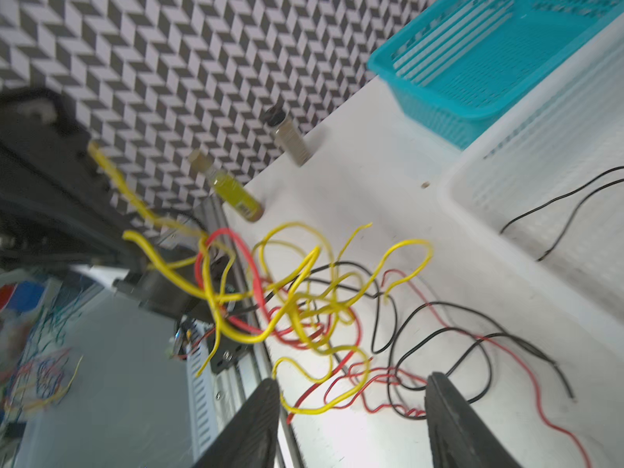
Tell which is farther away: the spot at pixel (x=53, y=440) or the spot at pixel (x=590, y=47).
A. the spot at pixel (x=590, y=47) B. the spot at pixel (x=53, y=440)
B.
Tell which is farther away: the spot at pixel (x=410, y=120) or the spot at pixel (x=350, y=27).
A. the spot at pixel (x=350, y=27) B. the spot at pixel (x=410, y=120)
A.
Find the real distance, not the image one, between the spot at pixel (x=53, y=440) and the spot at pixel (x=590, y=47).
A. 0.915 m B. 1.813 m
A.
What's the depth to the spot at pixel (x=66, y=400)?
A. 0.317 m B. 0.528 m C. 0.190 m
B.
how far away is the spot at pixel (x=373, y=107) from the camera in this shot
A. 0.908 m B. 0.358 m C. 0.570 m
C.
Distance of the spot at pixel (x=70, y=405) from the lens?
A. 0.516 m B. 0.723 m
A.
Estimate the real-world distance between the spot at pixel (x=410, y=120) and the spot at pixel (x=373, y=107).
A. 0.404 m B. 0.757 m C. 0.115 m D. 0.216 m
C.
